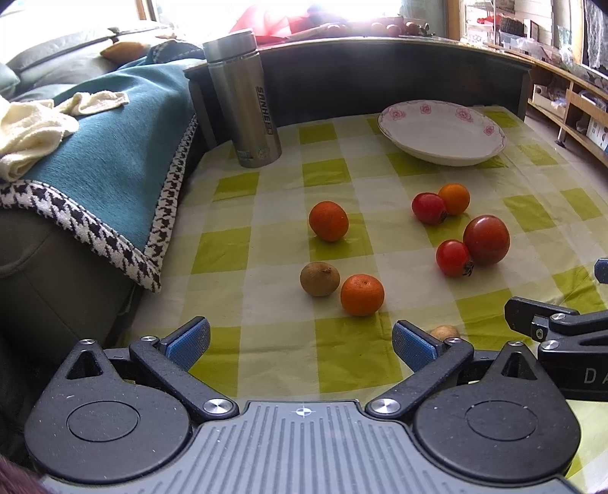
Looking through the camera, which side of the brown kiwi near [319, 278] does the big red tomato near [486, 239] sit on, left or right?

right

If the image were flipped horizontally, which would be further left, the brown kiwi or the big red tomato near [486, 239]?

the big red tomato

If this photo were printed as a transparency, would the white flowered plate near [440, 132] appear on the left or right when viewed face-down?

left

